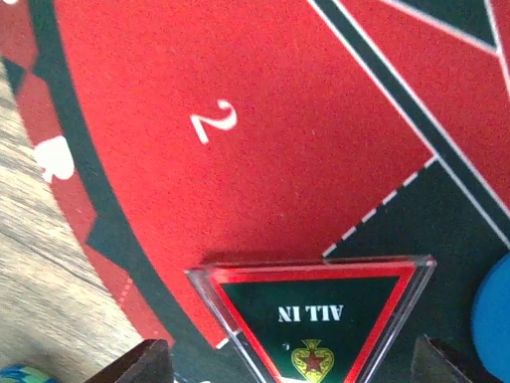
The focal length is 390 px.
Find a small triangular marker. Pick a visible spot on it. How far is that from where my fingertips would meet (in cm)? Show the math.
Where the fingertips would meet: at (291, 361), depth ≈ 9.5 cm
Small triangular marker: at (312, 326), depth ≈ 11.1 cm
Ahead = object depth − fingertip depth = 11.1 − 9.5 = 1.6 cm
Right of the fingertips ≈ 0.6 cm
Down from the fingertips ≈ -0.4 cm
Total distance = √(ahead² + right² + down²) = √(1.6² + 0.6² + (-0.4)²) = 1.8 cm
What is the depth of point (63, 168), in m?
0.127
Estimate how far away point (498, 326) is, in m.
0.104
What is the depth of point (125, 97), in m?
0.121
